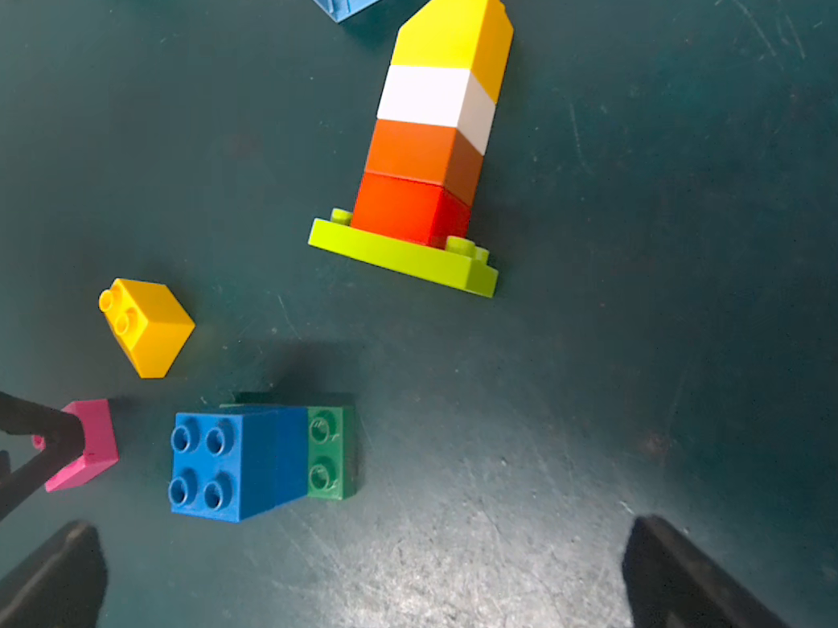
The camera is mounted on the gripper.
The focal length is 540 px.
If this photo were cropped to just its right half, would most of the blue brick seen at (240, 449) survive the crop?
no
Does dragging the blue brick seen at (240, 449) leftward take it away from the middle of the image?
yes
